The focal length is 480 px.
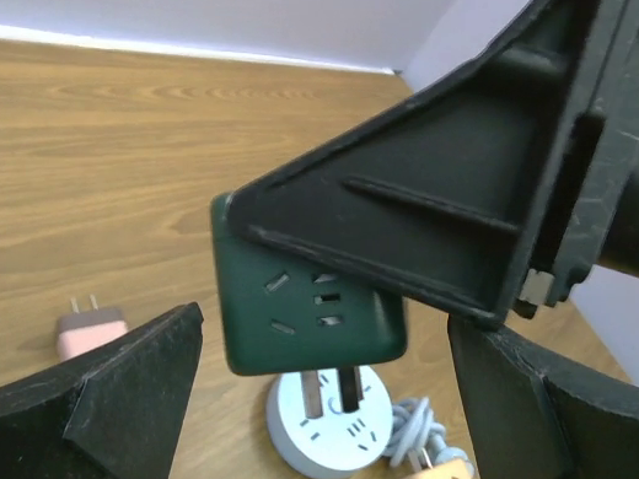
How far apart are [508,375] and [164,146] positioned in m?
0.456

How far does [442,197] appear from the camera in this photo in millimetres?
124

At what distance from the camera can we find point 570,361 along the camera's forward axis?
0.309ft

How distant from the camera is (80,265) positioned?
1.232ft

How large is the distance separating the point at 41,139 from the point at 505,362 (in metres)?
0.444

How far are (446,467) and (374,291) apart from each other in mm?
292

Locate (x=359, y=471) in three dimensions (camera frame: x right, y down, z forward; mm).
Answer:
(31, 179, 362)

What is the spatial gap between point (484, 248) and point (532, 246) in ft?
0.042

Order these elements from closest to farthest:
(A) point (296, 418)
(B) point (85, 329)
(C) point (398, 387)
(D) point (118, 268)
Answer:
(B) point (85, 329), (A) point (296, 418), (D) point (118, 268), (C) point (398, 387)

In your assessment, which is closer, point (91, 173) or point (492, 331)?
point (492, 331)

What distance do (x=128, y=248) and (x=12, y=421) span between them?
35.5 cm

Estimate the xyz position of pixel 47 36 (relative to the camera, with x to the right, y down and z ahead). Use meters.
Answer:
(-0.273, -0.204, 0.502)

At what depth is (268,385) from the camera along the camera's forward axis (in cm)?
39.4

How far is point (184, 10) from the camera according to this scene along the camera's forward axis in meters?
0.572

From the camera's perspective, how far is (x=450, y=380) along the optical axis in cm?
49.8

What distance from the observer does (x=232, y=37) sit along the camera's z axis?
63.9 cm

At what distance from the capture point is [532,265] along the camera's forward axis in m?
0.120

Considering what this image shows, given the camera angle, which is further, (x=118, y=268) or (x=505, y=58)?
(x=118, y=268)

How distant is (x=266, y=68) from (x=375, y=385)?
46.3cm

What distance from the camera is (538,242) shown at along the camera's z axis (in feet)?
0.397

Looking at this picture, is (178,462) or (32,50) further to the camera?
(32,50)

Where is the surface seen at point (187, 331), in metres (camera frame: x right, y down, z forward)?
(-0.038, 0.027, 0.141)

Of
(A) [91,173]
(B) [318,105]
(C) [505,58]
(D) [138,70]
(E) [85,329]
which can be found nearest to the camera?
(C) [505,58]
